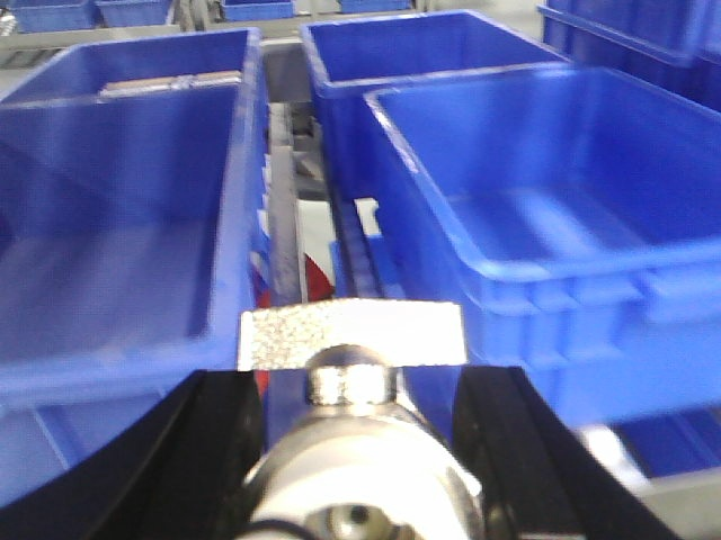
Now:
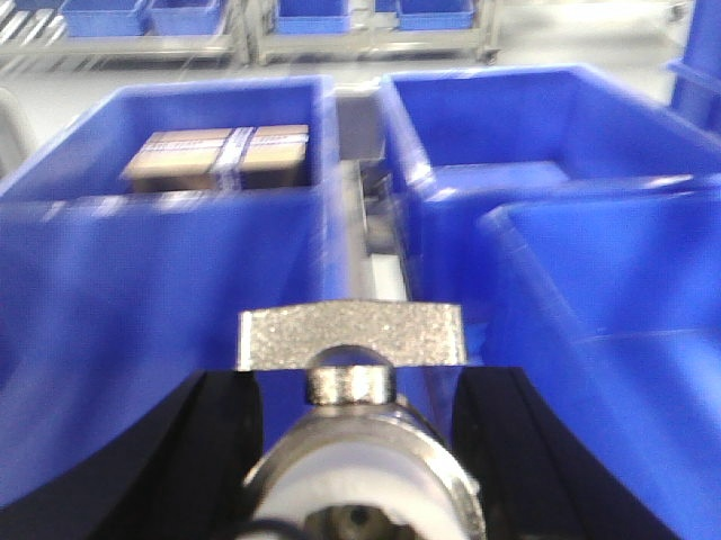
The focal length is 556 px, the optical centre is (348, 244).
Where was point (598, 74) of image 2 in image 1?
[480, 15]
